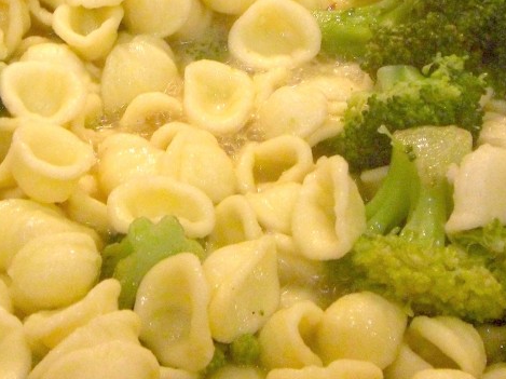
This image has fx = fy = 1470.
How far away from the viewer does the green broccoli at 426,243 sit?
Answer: 12.2 in
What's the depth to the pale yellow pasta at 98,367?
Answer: 11.0 in
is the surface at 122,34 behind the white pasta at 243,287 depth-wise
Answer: Yes
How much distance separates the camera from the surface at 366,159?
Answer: 13.3 in
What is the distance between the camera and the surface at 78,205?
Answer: 12.9 in
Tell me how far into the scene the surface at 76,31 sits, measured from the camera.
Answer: 14.4 in
